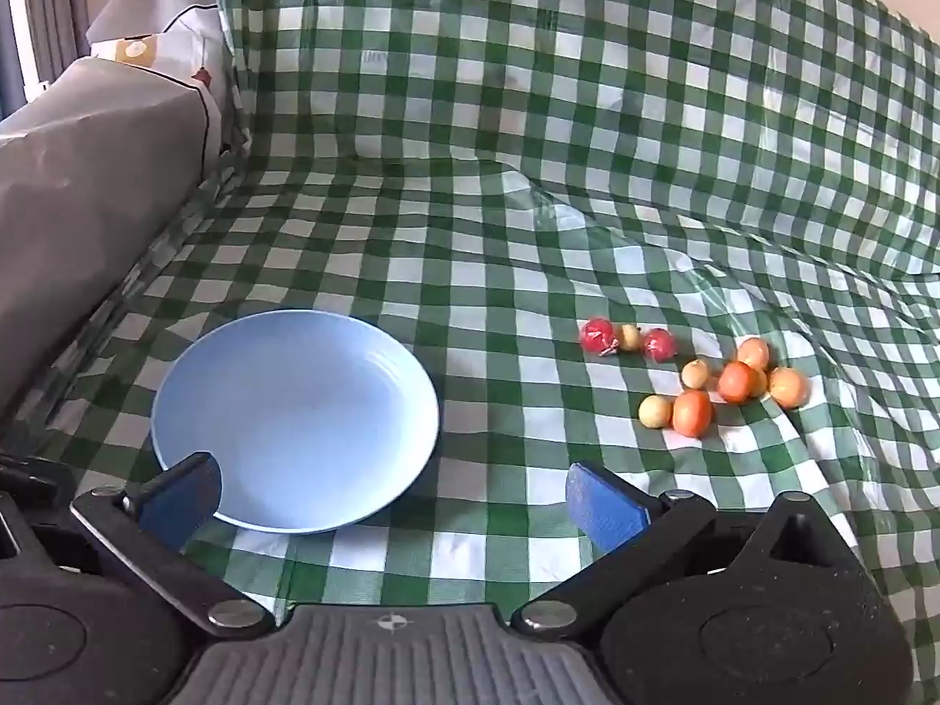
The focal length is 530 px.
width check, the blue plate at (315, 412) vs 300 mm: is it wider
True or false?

false

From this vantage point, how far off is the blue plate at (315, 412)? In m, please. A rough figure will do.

Looks like 0.38 m.

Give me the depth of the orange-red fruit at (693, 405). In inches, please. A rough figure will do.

I'd estimate 14 in.

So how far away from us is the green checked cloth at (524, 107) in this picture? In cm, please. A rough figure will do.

Approximately 62 cm.

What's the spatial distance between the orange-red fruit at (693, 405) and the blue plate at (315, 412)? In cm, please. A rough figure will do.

Somewhere around 29 cm.

